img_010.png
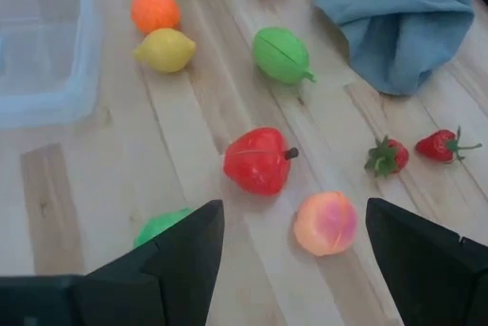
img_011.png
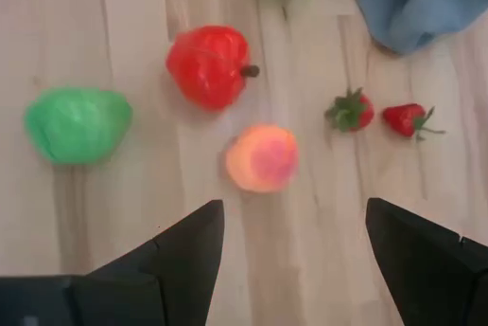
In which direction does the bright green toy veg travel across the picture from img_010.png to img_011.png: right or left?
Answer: Left.
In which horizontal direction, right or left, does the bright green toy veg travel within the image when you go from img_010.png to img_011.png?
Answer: Left.
